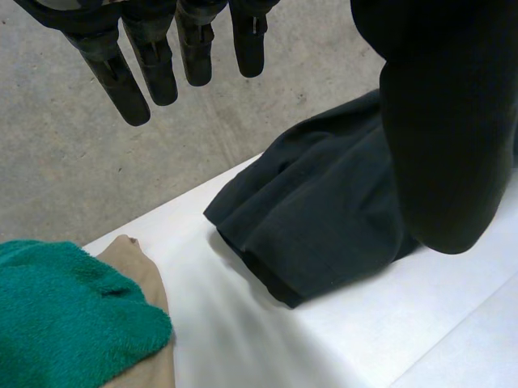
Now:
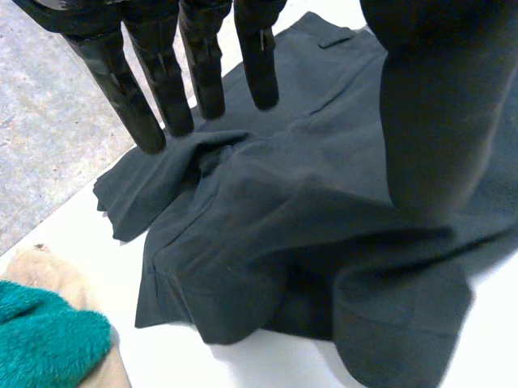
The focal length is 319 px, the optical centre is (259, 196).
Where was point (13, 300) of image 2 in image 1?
[110, 282]
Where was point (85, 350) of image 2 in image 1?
[151, 340]
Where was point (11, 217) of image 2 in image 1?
[117, 208]
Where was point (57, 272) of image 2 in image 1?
[142, 268]
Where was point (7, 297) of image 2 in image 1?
[107, 278]
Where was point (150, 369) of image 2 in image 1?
[191, 372]
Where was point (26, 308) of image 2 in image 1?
[117, 290]
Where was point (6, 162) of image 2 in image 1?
[128, 165]
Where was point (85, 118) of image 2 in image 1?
[193, 143]
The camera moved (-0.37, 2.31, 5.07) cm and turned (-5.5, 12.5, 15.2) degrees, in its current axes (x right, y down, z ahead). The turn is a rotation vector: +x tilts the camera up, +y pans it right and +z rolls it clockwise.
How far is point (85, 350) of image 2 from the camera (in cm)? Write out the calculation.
Same point in image 1: (151, 340)
Lens distortion: small
With the camera's turn undone = (151, 340) rotated by (5.5, -12.5, -15.2) degrees = (115, 349)
Shift in x = 115 − 85 = 30 px
Pixels from centre = 115 − 259 = -144 px
Depth = (focal length × move right − pixels from centre × move ahead) / shift = (319 × (-0.37) − (-144) × 5.07) / 30 = (-118.03 − (-730.08)) / 30 = 612.05 / 30 = 20.4 cm
